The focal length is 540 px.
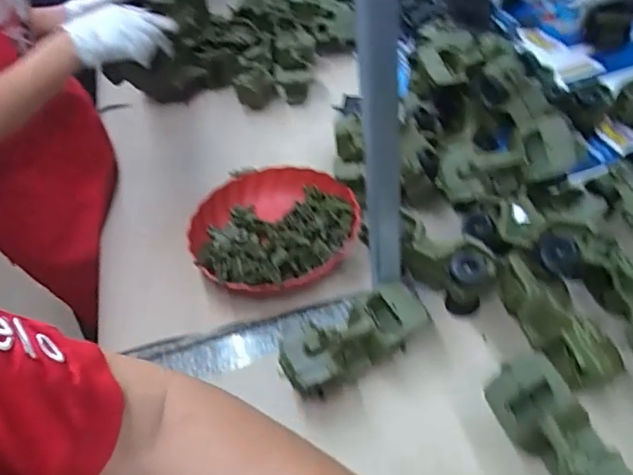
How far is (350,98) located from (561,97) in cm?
38.6

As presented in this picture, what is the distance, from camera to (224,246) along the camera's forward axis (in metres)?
0.784

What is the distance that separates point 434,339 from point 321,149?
566 millimetres

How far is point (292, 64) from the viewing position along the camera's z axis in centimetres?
115.5

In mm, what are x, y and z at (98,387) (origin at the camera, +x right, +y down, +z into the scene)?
(-111, 77, 283)

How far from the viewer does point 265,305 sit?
727 mm

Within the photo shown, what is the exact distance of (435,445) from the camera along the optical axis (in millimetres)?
591

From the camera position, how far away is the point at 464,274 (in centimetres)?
64.0

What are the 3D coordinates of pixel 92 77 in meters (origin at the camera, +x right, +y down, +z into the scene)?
(-0.481, -0.345, 1.191)

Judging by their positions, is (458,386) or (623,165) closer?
(458,386)

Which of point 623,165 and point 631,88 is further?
point 631,88

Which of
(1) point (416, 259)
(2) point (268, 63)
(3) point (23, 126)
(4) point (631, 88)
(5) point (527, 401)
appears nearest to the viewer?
(5) point (527, 401)

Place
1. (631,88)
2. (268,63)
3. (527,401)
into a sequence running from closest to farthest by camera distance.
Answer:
(527,401) → (631,88) → (268,63)

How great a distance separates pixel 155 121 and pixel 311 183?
51.6cm

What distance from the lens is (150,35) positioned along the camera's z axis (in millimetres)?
814

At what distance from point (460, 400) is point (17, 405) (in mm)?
476

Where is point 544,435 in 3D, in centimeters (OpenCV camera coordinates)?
(22.5, 19.5, 52.2)

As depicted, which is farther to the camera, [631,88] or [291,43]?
[291,43]

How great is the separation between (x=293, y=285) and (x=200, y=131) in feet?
1.984

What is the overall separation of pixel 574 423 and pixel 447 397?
133 mm

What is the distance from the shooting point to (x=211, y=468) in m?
0.317

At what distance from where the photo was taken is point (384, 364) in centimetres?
63.9

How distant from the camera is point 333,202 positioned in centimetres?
80.2
